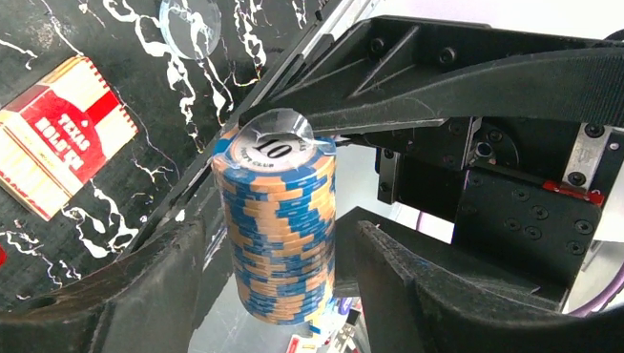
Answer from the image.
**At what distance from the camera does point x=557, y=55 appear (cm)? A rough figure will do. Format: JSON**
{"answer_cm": 13}

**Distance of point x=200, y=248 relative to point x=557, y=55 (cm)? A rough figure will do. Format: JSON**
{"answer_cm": 13}

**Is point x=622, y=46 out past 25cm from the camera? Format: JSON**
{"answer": false}

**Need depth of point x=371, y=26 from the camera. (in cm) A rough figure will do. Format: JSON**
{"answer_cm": 17}

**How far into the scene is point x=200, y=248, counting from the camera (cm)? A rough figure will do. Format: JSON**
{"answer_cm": 14}

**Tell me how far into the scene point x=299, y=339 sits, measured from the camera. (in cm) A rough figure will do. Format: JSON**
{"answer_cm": 64}

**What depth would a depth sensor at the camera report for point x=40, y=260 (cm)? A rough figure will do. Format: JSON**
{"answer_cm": 28}

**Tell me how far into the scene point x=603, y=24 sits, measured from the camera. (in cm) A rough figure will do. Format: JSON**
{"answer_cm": 59}

